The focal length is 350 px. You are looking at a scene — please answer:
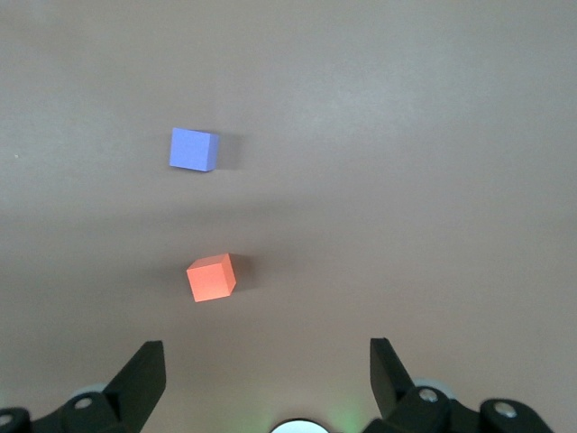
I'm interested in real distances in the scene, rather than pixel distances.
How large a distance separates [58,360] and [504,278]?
913 millimetres

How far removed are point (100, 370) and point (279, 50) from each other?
72.6 cm

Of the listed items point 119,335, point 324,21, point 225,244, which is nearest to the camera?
point 324,21

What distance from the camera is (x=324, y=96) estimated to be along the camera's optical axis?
59.8 cm

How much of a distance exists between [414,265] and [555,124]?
341 mm

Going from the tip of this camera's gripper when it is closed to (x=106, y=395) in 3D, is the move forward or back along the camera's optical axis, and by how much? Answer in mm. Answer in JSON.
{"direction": "back", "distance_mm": 50}

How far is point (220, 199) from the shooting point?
642 mm

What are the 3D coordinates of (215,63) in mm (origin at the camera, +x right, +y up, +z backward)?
(-128, 263, -593)

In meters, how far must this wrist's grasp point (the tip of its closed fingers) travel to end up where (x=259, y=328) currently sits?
0.555

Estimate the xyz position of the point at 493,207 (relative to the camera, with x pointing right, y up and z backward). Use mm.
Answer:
(367, 18, -627)

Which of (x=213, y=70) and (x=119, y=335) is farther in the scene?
(x=119, y=335)

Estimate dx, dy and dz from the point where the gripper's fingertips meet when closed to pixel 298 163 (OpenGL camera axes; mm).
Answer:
(25, 156, -460)

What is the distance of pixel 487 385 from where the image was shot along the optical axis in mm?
702

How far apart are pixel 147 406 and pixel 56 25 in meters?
0.699

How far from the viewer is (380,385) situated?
0.444 feet

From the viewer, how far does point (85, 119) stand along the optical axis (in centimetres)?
62.0

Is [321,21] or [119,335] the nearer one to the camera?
[321,21]

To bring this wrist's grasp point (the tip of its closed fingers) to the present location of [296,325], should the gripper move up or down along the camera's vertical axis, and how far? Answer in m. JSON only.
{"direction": "down", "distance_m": 0.152}

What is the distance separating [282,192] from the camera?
2.083 ft

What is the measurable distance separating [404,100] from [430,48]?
9.2cm

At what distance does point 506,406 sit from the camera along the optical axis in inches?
3.73

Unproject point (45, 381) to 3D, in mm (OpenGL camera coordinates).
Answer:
(-522, -347, -735)

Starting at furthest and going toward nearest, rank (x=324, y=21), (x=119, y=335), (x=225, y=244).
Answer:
1. (x=119, y=335)
2. (x=225, y=244)
3. (x=324, y=21)

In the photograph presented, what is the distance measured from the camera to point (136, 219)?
25.81 inches

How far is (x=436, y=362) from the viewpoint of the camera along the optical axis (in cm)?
69.5

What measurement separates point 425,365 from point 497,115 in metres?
0.491
